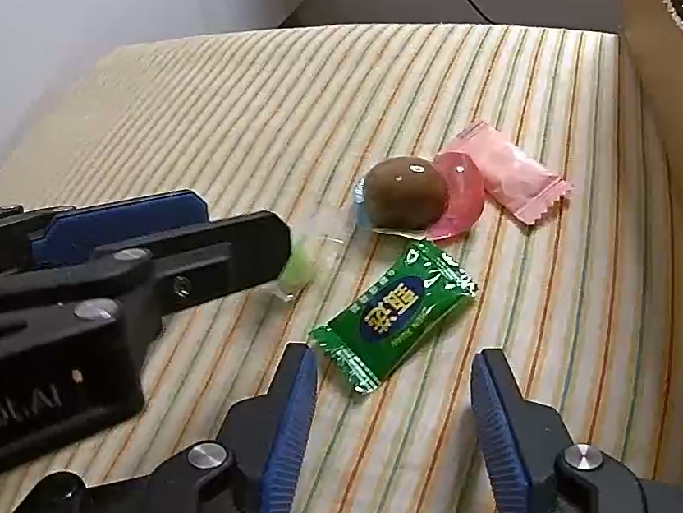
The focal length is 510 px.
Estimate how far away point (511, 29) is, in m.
0.234
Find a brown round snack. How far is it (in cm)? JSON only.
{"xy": [405, 193], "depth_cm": 16.1}
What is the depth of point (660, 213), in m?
0.150
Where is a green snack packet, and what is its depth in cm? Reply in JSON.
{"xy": [373, 335], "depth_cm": 14.1}
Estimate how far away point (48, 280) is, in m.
0.077
